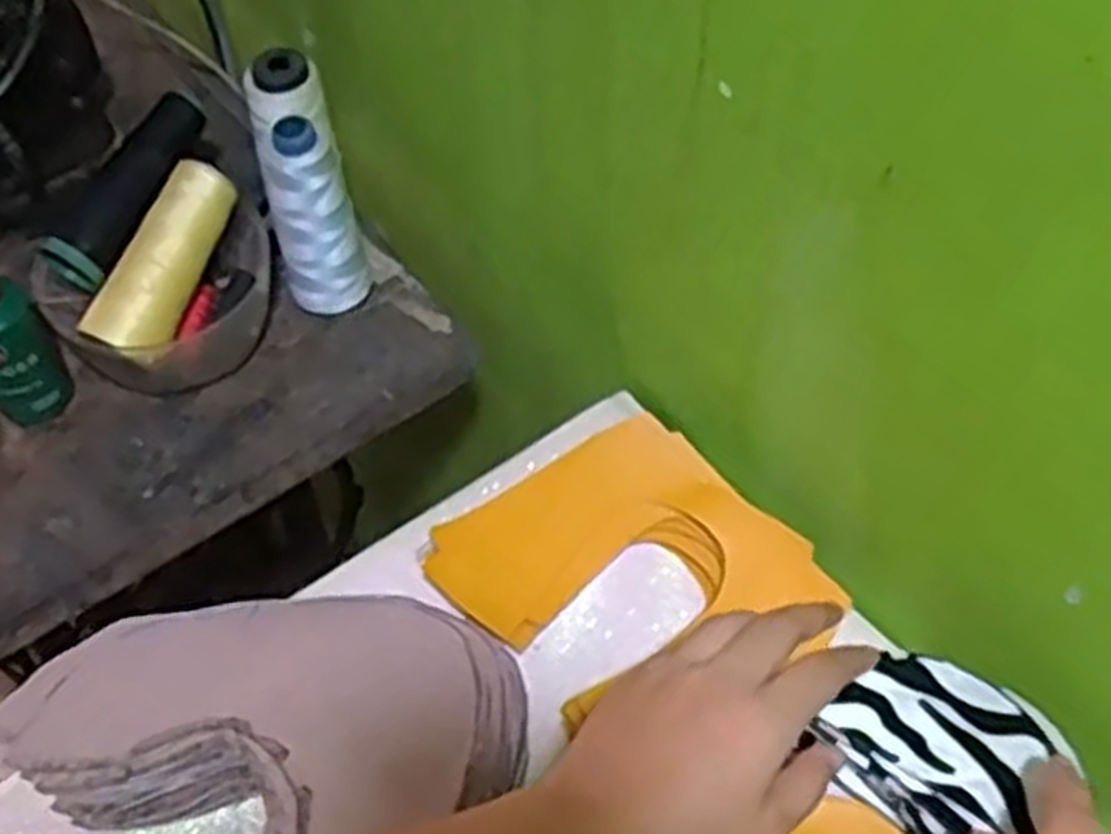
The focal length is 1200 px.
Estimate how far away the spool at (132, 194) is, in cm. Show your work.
Opposite edges: (187, 97), (59, 279)
True span ≈ 11.8 cm
Apparent span = √((187 − 59)² + (279 − 97)²) = 223 px
Distance from the camera = focal length × true span / apparent span = 1200 × 11.8 / 223 = 63.5 cm
